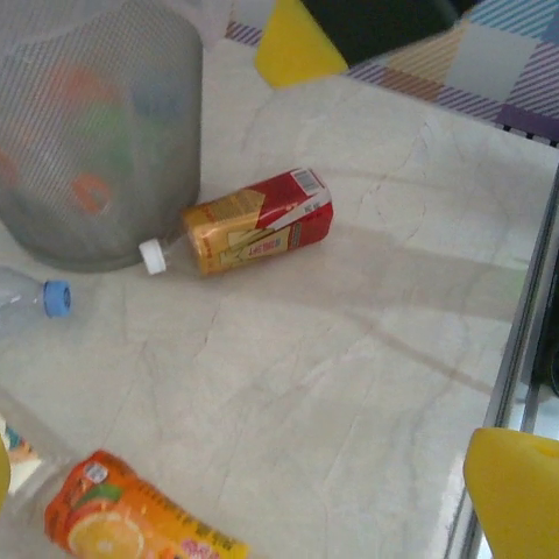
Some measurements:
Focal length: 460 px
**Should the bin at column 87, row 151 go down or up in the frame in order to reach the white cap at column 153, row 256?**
down

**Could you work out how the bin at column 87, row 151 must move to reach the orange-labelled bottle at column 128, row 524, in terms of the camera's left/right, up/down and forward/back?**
1.6 inches right, then 9.5 inches down, then 2.0 inches back

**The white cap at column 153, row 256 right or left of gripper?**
left

